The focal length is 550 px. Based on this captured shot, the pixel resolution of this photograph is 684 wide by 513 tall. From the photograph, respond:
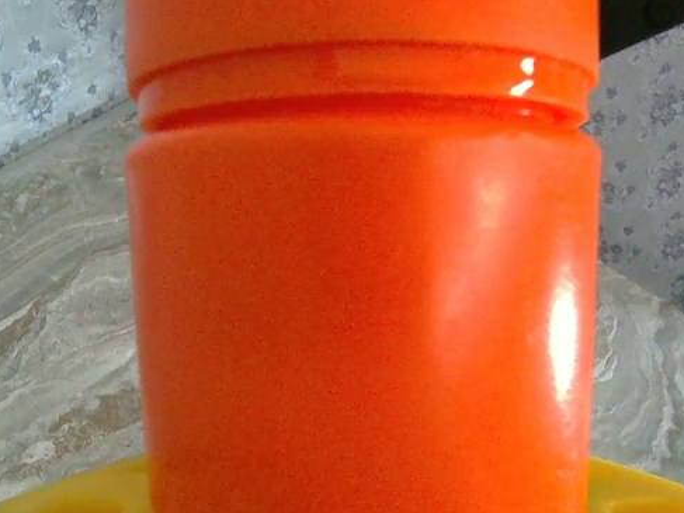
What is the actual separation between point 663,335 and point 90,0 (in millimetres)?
642

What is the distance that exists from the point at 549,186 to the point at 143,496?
0.061 metres

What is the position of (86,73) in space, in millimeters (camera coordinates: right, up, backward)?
(-235, 168, -516)

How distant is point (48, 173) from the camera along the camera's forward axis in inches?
18.53

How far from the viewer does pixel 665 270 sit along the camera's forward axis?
0.667m

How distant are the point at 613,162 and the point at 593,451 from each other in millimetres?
338

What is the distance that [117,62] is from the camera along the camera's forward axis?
547 millimetres

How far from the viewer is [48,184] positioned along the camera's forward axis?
1.519 feet

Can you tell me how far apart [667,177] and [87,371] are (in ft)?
1.993

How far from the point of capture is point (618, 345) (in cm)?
54.2

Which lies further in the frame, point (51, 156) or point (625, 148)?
point (625, 148)

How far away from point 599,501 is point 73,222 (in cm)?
45.6

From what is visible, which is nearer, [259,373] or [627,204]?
[259,373]

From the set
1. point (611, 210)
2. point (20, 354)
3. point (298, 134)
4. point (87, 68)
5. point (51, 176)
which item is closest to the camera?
point (298, 134)

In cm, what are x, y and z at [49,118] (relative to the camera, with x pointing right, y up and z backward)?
(-26.3, 12.4, -50.5)

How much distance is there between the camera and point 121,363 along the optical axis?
0.382 metres

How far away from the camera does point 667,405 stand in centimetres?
50.8

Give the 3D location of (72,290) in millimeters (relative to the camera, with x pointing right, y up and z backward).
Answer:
(-197, -25, -407)

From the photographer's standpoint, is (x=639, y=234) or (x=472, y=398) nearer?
(x=472, y=398)

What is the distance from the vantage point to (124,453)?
0.344m

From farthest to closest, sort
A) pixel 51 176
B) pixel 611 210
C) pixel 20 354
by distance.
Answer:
pixel 611 210
pixel 51 176
pixel 20 354

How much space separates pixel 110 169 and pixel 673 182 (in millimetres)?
588

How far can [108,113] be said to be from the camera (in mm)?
547
